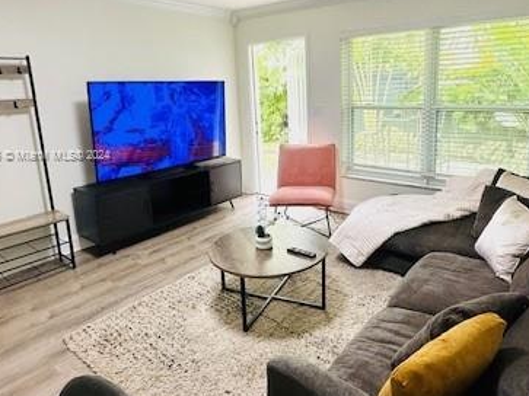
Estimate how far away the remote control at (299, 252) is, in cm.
268.3
